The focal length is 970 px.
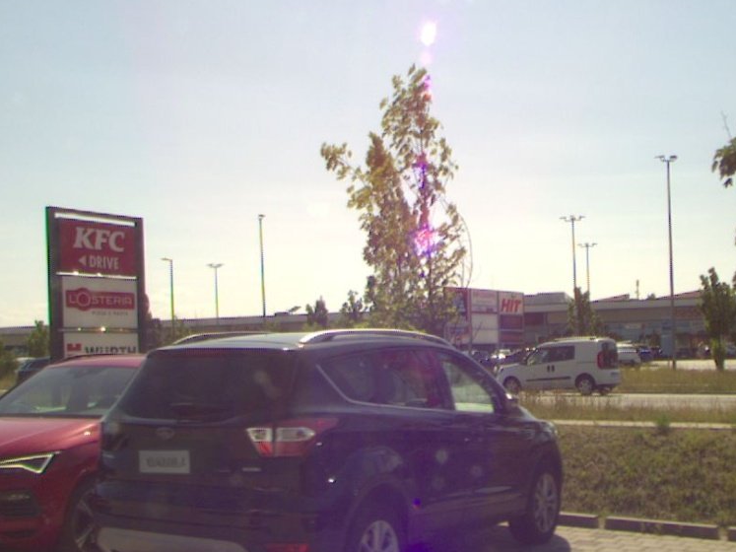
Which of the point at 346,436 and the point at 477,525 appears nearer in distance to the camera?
the point at 346,436

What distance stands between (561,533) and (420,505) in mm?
2724

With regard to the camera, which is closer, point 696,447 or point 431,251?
point 431,251

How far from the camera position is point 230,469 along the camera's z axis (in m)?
5.26

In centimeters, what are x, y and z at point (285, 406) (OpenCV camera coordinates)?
(-46, 70, 537)

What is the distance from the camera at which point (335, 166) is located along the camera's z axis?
14.8m

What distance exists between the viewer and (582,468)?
15820 millimetres

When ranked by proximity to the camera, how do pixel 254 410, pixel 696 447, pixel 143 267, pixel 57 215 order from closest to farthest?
pixel 254 410
pixel 696 447
pixel 57 215
pixel 143 267

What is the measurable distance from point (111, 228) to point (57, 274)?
5.73ft

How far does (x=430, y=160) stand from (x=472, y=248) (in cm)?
159

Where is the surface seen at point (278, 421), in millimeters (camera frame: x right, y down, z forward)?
(-489, 773, 5295)

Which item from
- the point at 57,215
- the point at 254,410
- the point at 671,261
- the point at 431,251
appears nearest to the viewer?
the point at 254,410

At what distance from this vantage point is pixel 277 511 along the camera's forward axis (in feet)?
17.0

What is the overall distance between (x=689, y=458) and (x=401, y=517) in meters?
10.5

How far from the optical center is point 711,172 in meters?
12.5

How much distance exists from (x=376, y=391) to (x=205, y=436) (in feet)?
3.84

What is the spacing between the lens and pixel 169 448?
219 inches

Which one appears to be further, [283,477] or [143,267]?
[143,267]

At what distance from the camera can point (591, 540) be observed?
8077 millimetres

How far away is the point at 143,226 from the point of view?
22.4 m

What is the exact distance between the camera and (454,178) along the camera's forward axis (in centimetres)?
1491

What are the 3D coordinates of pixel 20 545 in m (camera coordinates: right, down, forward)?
(-2.47, 1.84, 6.86)

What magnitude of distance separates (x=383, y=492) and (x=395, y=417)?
0.47 metres
